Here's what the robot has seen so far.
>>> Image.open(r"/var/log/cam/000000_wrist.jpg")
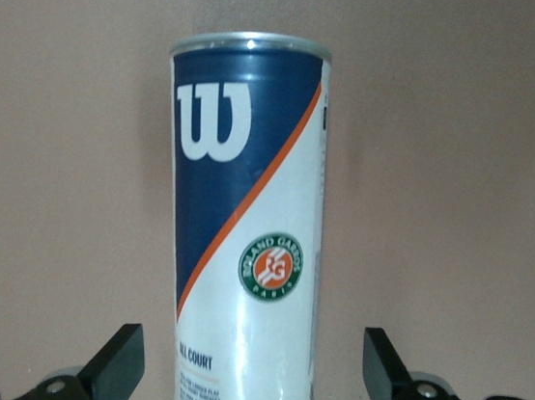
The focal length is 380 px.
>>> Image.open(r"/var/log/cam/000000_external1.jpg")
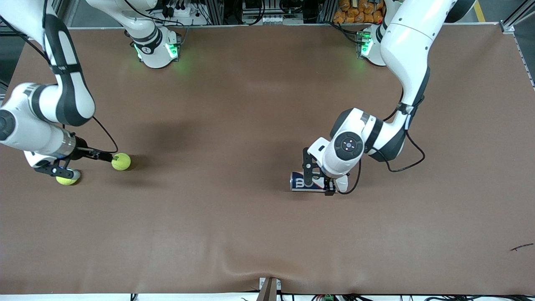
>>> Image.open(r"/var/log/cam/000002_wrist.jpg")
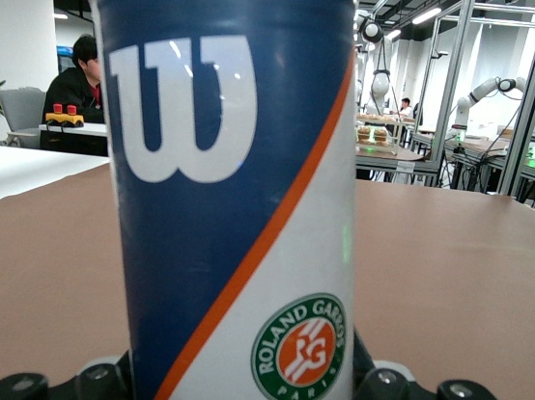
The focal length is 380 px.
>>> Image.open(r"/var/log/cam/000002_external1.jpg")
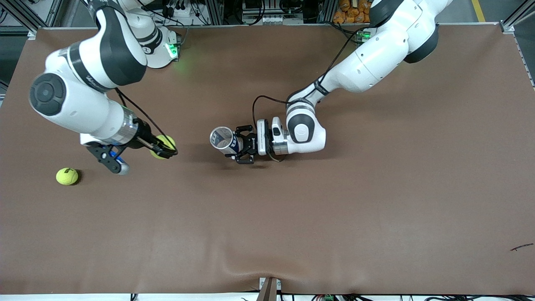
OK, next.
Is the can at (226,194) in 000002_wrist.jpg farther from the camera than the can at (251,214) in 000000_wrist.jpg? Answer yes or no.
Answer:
No
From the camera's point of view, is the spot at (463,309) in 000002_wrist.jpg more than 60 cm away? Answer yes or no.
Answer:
No
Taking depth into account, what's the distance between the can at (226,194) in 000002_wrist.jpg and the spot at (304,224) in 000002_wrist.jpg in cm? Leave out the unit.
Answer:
2.0
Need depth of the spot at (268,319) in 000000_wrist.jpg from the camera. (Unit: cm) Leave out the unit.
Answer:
16.1
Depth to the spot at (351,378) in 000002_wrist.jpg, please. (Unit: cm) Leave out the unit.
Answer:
10.7
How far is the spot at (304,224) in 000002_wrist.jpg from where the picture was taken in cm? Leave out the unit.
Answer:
8.8
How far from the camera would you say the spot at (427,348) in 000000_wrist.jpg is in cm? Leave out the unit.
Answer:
23.8
